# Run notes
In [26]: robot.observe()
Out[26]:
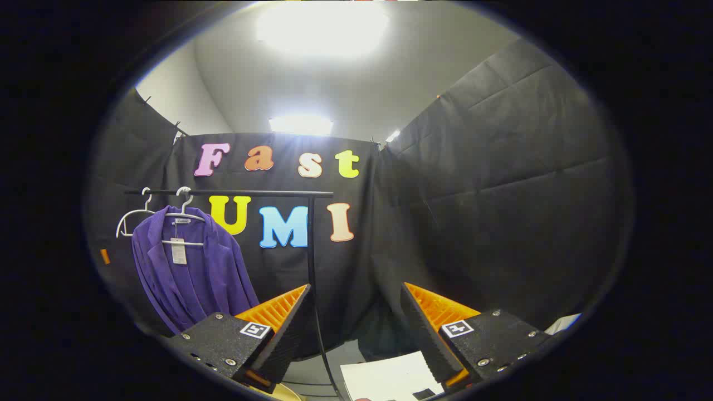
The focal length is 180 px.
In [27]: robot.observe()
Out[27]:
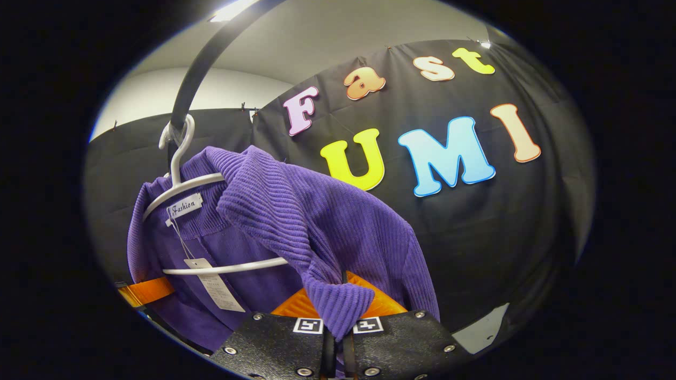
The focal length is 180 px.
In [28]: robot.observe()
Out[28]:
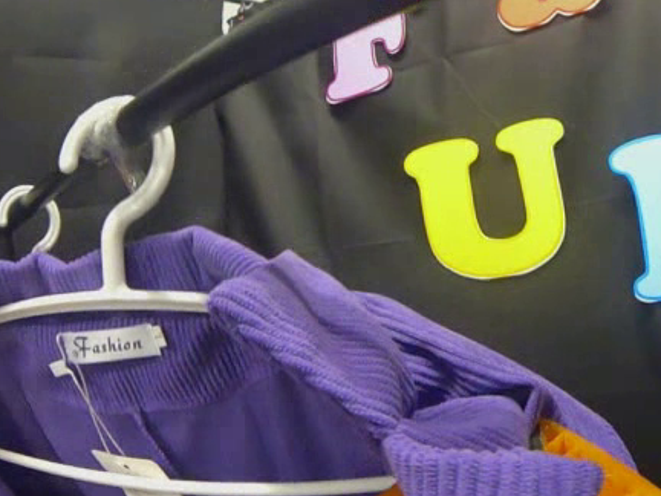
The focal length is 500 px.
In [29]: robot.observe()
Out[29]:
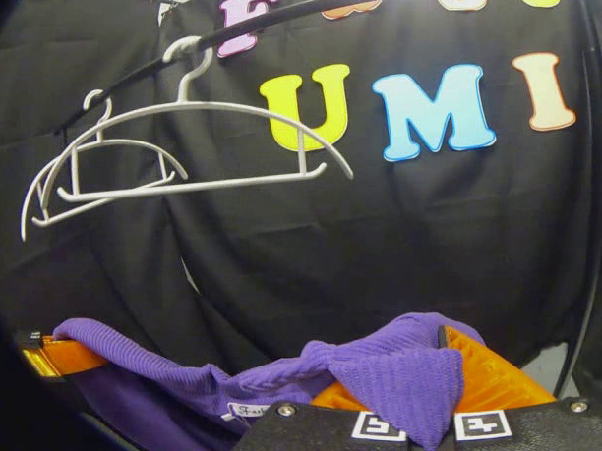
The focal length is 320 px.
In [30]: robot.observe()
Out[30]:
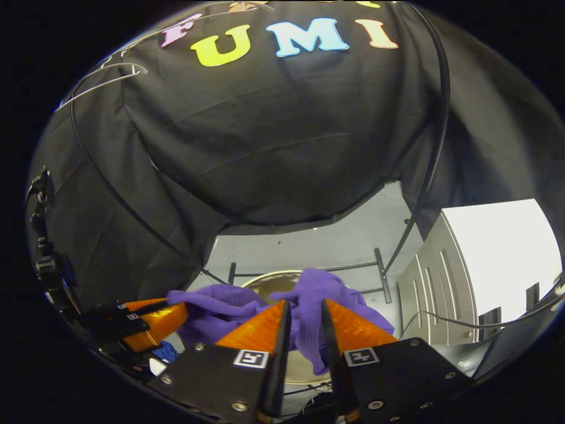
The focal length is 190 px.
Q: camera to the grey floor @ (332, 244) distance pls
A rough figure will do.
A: 3 feet
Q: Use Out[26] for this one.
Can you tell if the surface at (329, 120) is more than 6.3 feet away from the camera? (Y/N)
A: Y
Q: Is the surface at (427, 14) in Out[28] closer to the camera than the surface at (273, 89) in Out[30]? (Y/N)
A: N
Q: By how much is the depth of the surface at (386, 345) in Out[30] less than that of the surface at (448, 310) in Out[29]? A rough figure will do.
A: 3 feet
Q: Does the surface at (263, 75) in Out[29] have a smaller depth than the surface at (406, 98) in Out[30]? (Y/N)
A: N
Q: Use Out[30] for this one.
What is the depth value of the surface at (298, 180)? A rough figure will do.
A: 3 feet
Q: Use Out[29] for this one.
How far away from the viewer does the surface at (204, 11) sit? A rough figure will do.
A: 4 feet
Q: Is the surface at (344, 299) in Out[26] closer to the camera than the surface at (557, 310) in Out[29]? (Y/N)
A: N
